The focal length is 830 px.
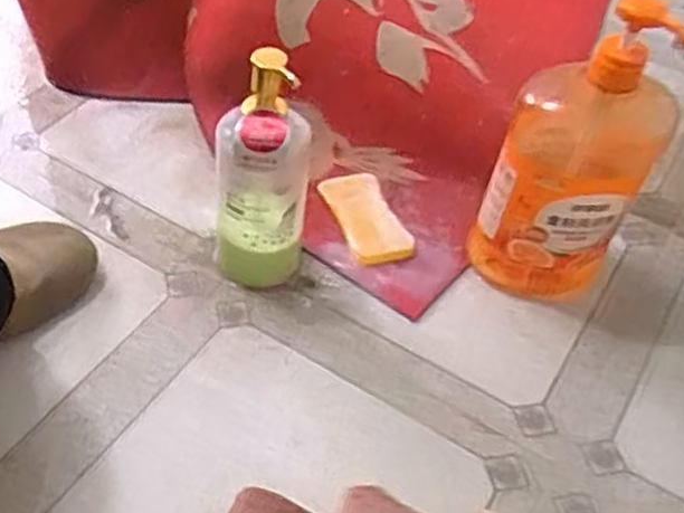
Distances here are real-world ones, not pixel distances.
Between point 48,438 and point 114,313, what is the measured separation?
12.5cm

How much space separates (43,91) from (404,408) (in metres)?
0.53

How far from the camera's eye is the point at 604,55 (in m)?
0.61

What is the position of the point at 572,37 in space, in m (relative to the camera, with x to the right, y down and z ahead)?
(0.296, -0.283, 1.100)

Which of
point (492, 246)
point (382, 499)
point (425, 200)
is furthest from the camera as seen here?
point (425, 200)

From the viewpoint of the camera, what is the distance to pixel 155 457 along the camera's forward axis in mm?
596

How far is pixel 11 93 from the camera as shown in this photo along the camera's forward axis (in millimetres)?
872

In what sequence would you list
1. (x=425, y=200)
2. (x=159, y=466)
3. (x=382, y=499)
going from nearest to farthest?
1. (x=382, y=499)
2. (x=159, y=466)
3. (x=425, y=200)

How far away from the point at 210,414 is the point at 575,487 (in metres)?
0.27

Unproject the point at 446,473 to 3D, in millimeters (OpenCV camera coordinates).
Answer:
(75, 157, 620)

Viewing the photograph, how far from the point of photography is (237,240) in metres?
0.69

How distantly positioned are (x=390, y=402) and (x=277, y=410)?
3.52 inches

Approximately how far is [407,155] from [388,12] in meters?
0.15

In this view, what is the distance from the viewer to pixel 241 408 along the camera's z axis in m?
0.64

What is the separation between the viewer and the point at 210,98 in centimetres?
86.5

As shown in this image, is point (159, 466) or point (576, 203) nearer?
point (159, 466)

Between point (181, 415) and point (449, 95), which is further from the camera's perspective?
point (449, 95)

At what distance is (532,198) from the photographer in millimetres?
670

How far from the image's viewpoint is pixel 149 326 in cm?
67.8

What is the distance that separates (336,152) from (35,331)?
0.35m

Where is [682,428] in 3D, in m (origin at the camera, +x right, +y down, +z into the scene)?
(0.257, 0.131, 0.667)

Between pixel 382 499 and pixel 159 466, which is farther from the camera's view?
pixel 159 466

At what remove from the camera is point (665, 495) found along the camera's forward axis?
0.63 meters
